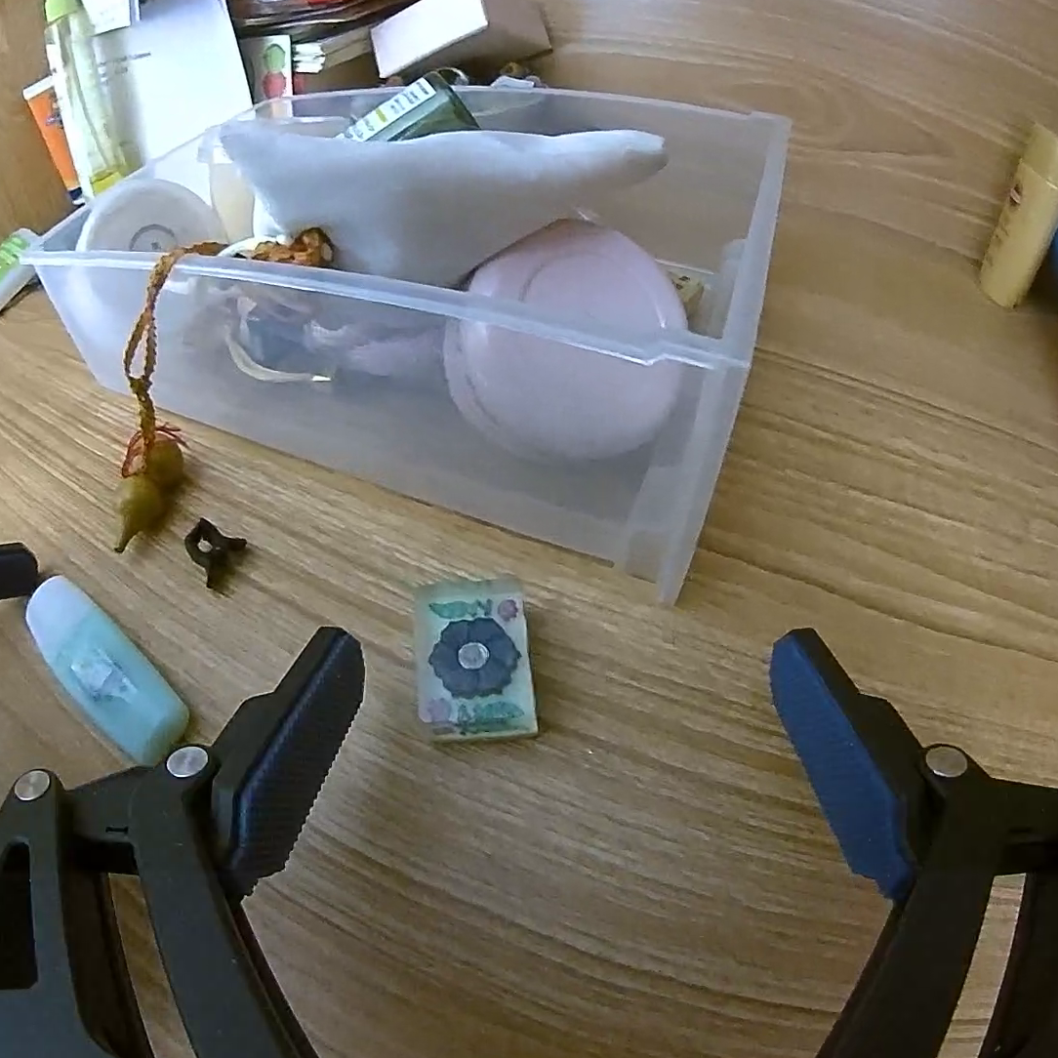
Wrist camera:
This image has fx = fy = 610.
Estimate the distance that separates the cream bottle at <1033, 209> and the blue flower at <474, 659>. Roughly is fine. 310 millimeters
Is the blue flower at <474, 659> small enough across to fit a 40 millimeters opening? yes
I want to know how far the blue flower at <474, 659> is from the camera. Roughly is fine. 124 millimeters
